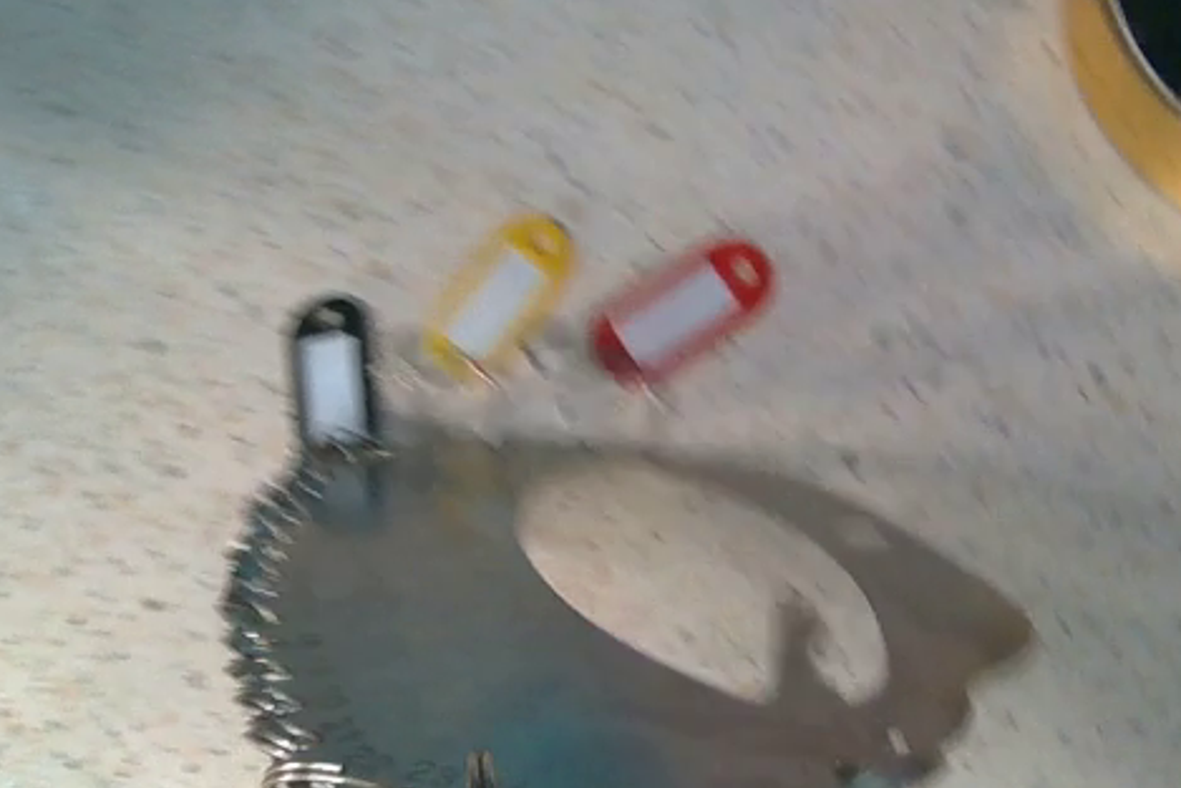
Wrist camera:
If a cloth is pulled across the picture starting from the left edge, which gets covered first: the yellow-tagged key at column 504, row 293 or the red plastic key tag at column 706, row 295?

the yellow-tagged key

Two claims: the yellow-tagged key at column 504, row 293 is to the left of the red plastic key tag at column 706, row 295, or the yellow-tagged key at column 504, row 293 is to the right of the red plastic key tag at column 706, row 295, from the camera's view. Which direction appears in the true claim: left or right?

left

